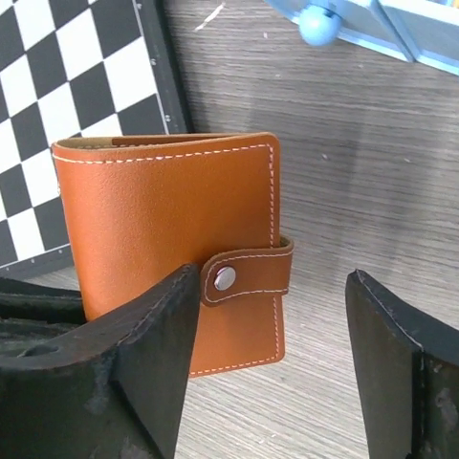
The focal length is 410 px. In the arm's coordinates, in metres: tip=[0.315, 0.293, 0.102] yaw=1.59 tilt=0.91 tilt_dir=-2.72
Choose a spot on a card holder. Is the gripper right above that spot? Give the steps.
Card holder: at (170, 196)
Spot straight below the gripper: (280, 275)
Offset right in the image: about -0.023 m
Offset up in the image: about 0.028 m
Image right, in the arm's axes = (cos(yaw), sin(yaw)) = (cos(1.59), sin(1.59)) = (-0.019, 1.000)
Image up, in the arm's axes = (-sin(yaw), cos(yaw)) = (-1.000, -0.019)
Move = offset right * image right + offset up * image up = -0.023 * (-0.019, 1.000) + 0.028 * (-1.000, -0.019) = (-0.028, -0.024) m
Target = tip + move = (0.315, 0.293) + (-0.028, -0.024) = (0.287, 0.269) m
Distance to move = sqrt((-0.028)^2 + (-0.024)^2) = 0.037 m
Lined up (within 0.02 m)? 0.037 >= 0.02, so no
